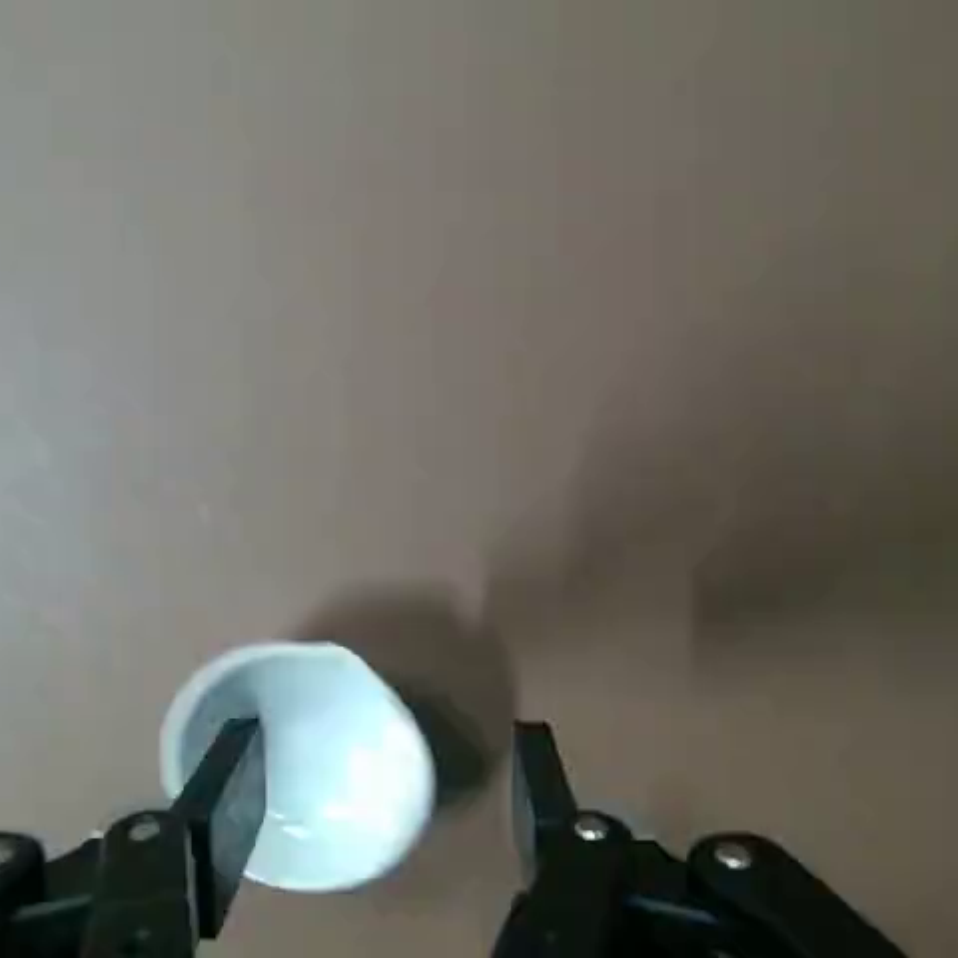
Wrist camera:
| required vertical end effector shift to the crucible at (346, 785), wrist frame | 29 mm down. |
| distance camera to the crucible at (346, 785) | 200 mm. |
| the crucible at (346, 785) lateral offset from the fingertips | 14 mm to the left. |
